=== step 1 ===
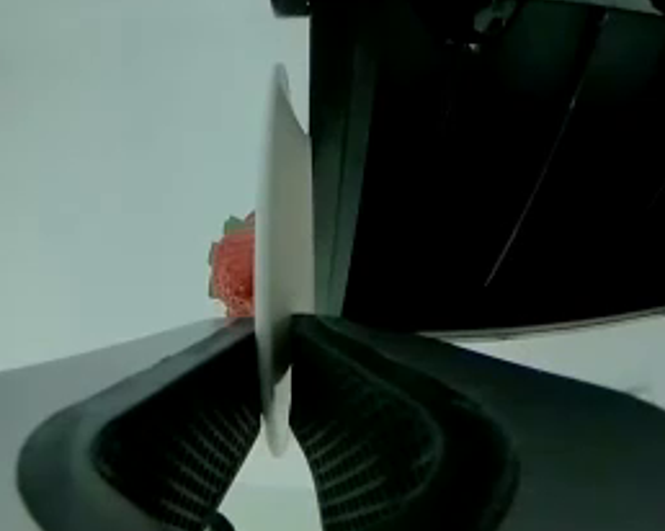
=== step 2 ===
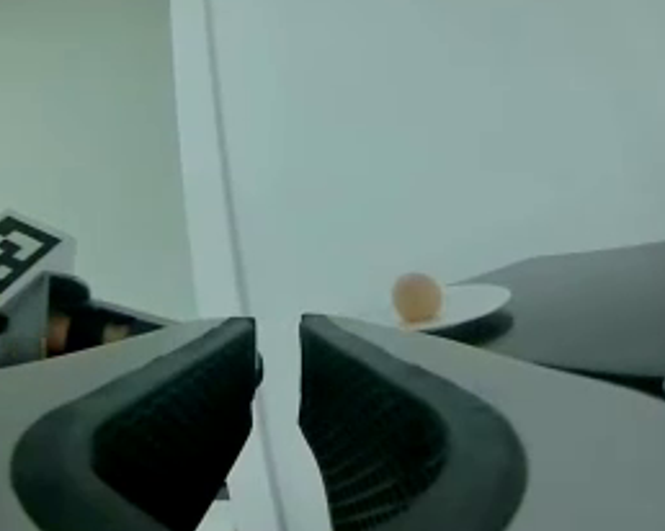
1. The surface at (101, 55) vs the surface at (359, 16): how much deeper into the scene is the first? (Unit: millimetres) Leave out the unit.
180
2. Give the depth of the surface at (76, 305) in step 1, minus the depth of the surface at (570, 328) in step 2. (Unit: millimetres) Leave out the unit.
520
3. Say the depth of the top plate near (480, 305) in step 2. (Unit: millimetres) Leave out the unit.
347
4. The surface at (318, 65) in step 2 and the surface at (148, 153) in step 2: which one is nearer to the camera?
surface at (318, 65) in step 2
